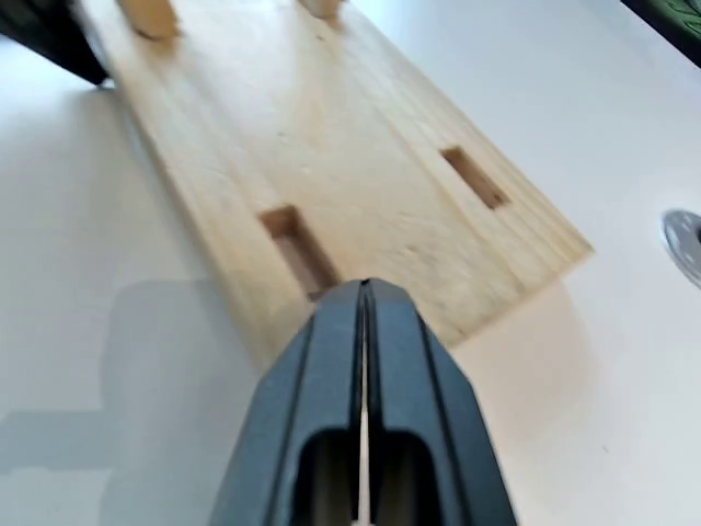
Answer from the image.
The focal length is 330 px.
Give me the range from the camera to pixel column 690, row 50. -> 370 mm
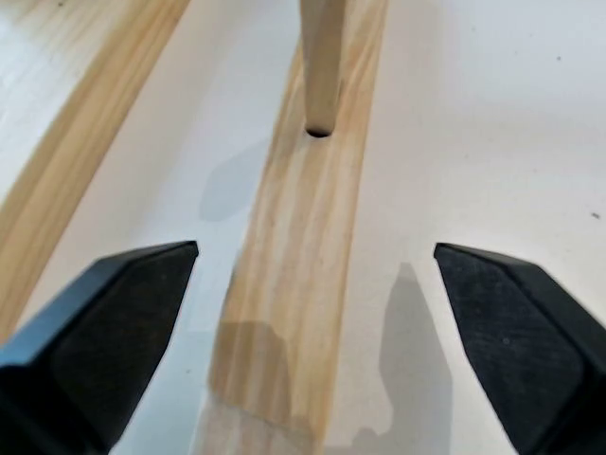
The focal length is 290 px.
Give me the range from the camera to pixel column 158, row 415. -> 96 mm
